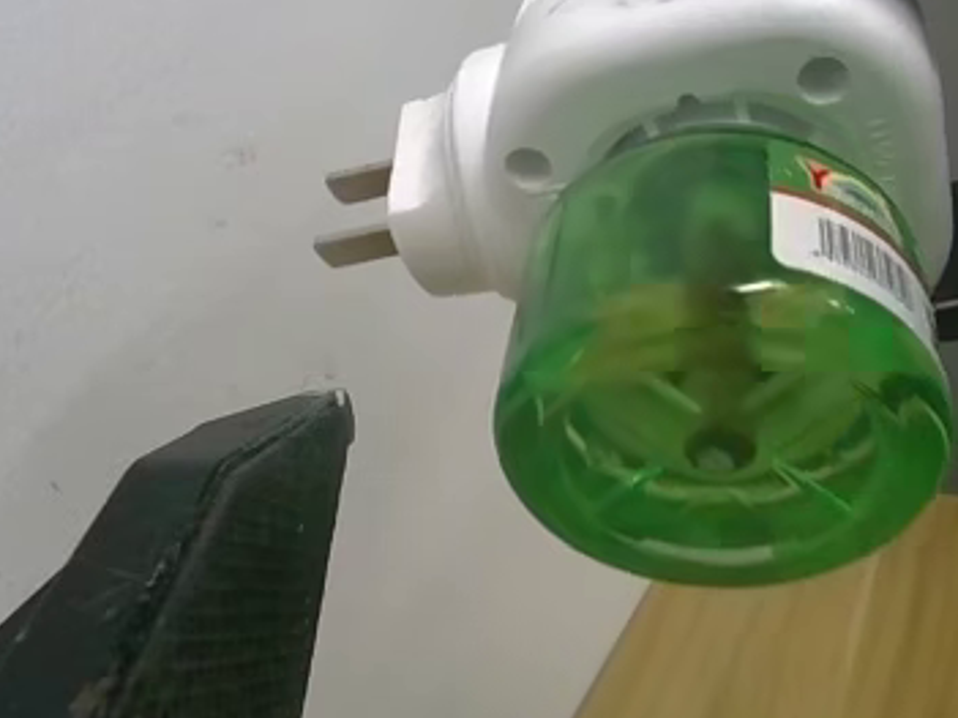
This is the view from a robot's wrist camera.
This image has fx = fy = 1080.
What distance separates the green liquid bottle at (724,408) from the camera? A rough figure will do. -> Approximately 10 cm.
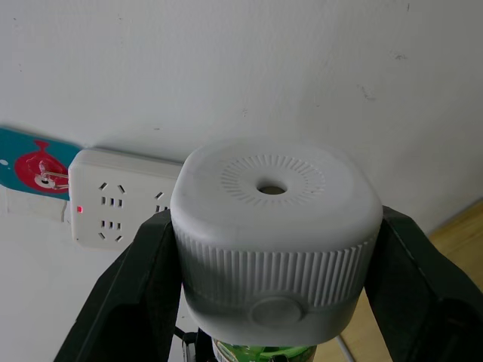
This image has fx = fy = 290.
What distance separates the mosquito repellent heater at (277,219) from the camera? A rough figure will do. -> Approximately 7 cm.
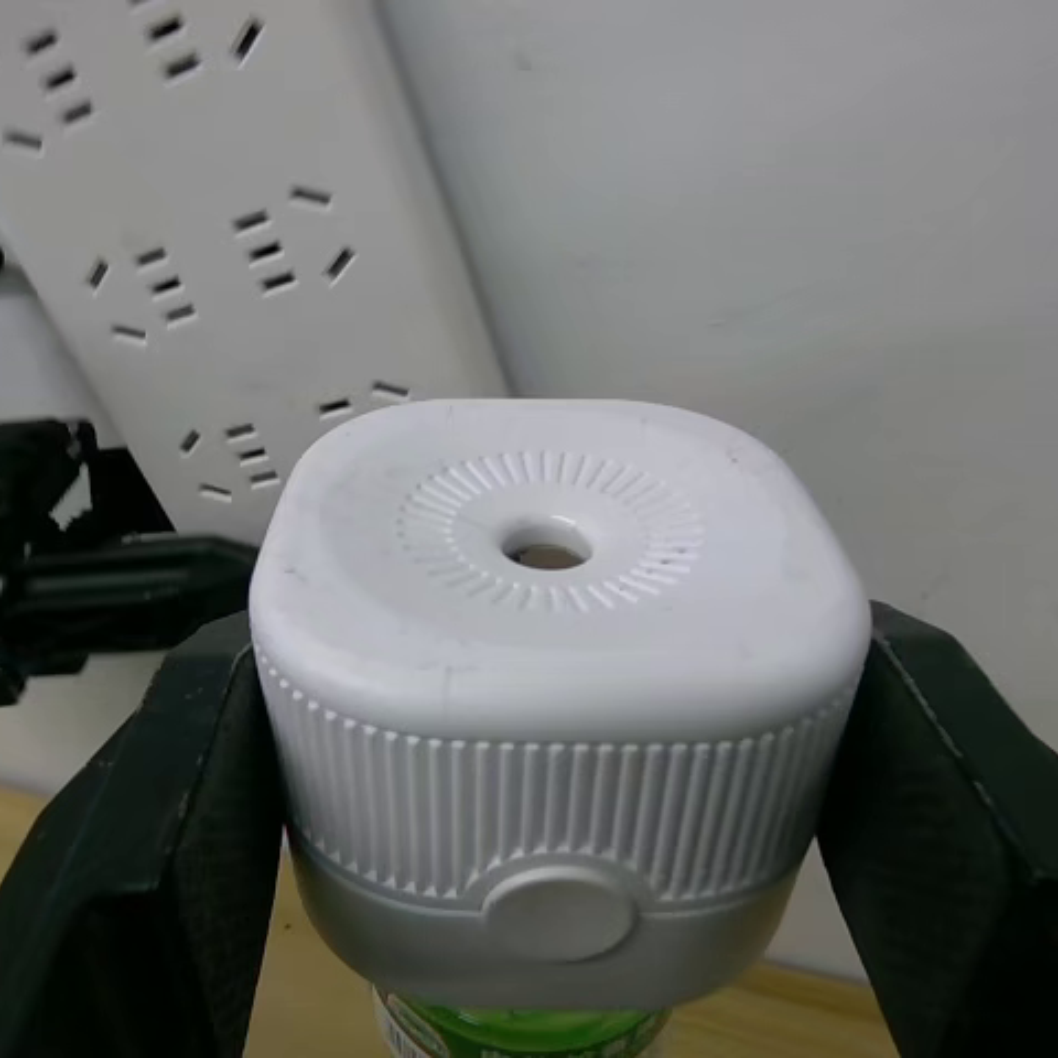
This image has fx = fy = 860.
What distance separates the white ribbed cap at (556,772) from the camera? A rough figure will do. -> Approximately 7 cm.
